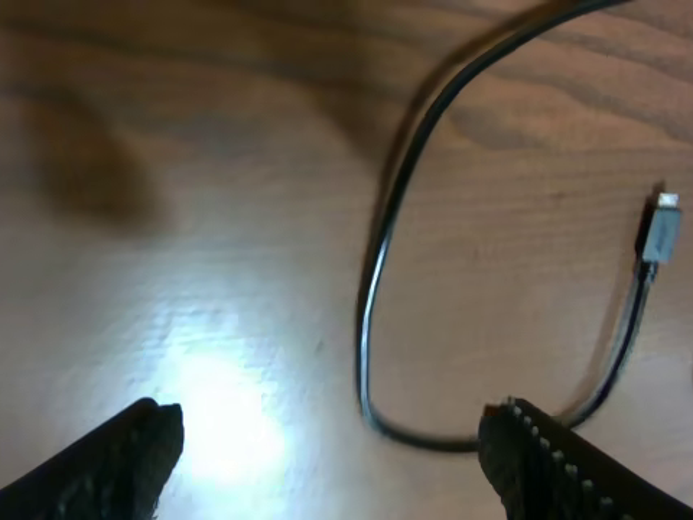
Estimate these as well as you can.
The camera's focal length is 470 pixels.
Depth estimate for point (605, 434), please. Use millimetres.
Maybe 231mm.
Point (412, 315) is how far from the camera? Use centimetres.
Looks like 16.5cm.
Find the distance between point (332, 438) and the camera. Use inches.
6.8in from the camera.
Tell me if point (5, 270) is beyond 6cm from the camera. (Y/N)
Y.
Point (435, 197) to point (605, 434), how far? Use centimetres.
My estimate is 16.4cm.
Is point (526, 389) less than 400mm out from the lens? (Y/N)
Y.
